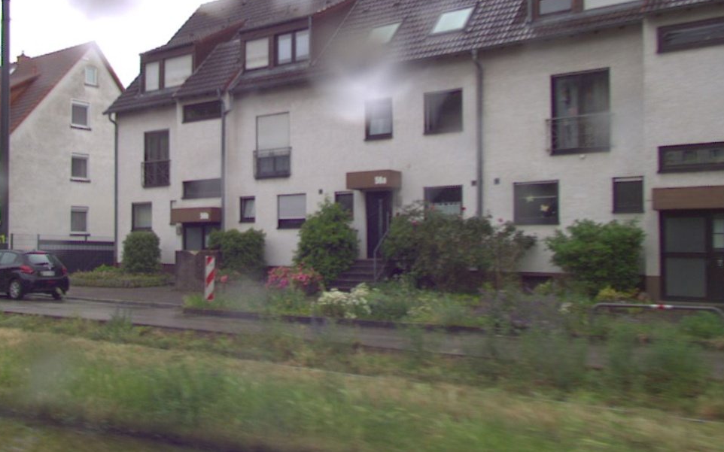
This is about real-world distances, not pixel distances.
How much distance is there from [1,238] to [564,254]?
835 inches

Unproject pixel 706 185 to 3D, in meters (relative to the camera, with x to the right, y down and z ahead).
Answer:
(7.52, -0.88, 18.12)

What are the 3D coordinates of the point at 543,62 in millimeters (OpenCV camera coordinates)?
(4721, -4247, 21073)

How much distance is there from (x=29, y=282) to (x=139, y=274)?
645 cm

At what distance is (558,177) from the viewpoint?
20811 mm

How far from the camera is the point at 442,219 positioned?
19821mm

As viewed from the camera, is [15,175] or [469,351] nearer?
[469,351]

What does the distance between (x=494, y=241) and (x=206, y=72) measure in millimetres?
13021

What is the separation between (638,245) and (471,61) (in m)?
6.84

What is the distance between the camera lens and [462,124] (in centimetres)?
2216

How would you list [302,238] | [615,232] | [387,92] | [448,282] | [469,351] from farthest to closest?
[302,238] → [387,92] → [448,282] → [615,232] → [469,351]

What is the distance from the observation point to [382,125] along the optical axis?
23.7 metres

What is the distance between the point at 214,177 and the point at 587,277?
13101 millimetres

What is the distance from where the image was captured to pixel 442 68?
2250 cm

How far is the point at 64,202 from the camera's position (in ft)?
119

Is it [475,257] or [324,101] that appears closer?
[475,257]

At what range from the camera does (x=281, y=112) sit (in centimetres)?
2549

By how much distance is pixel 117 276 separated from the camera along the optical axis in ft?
88.4

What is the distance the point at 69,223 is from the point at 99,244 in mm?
4942

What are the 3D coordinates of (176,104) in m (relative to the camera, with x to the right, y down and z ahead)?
(-7.07, -4.51, 27.93)

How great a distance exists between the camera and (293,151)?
82.4 feet

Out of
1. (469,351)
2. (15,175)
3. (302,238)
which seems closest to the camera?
(469,351)

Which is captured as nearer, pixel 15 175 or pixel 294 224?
pixel 294 224
